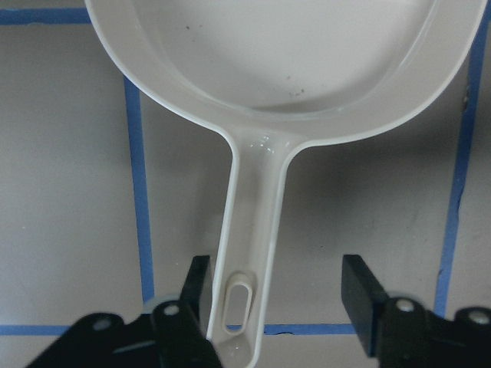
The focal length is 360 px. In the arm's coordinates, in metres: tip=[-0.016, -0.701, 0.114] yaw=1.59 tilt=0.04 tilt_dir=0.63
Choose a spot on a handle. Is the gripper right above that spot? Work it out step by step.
Handle: pixel (263, 156)
Where the gripper would land: (271, 234)
Gap right in the picture ~ -0.004 m
Gap up in the picture ~ 0.042 m
Picture right, in the arm's axes = (cos(yaw), sin(yaw)) = (cos(1.59), sin(1.59)) = (-0.019, 1.000)
Picture up, in the arm's axes = (-sin(yaw), cos(yaw)) = (-1.000, -0.019)
Move = gap right * picture right + gap up * picture up = -0.004 * (-0.019, 1.000) + 0.042 * (-1.000, -0.019) = (-0.042, -0.005) m
New position = tip + move = (-0.016, -0.701) + (-0.042, -0.005) = (-0.058, -0.706) m
Distance to move = sqrt((-0.042)**2 + (-0.005)**2) = 0.042 m
Lined up (within 0.02 m)? 0.042 >= 0.02, so no
